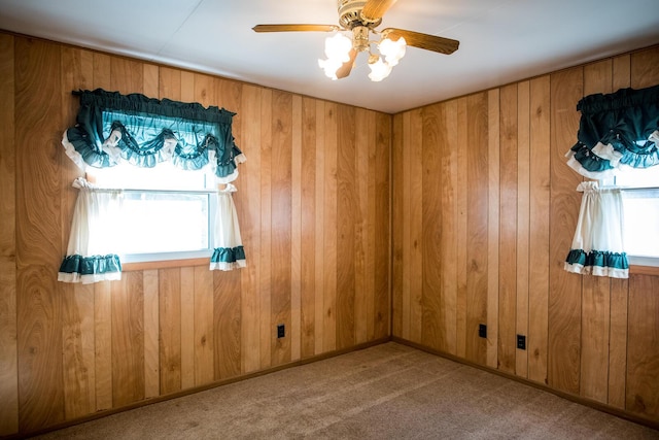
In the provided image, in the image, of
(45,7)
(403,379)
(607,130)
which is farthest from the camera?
(403,379)

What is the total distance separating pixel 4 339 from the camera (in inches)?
89.5

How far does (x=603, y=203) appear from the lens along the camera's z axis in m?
2.58

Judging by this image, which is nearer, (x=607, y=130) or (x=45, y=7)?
(x=45, y=7)

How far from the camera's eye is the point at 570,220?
9.25 ft

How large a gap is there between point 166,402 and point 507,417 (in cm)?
238

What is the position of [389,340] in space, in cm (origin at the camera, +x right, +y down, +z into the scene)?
(65, 130, 416)

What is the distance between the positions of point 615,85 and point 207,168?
2.91 meters

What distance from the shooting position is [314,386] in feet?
9.97

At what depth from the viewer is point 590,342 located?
2.73 m

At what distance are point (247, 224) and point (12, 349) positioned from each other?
167 centimetres

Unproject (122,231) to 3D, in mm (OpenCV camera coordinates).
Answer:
(-1409, 77, 2609)

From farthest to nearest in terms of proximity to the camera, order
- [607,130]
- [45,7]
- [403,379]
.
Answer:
1. [403,379]
2. [607,130]
3. [45,7]

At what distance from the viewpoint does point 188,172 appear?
116 inches

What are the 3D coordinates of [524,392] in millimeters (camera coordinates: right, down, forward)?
(1492, 1315, 2939)

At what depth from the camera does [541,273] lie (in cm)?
300

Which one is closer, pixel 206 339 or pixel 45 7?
pixel 45 7

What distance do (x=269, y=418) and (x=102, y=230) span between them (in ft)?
5.40

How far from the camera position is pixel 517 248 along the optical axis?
315 centimetres

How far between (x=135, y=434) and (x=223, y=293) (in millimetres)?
1075

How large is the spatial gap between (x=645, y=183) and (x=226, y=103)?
302cm

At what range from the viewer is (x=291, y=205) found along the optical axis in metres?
3.44

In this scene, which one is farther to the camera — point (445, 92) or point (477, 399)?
point (445, 92)
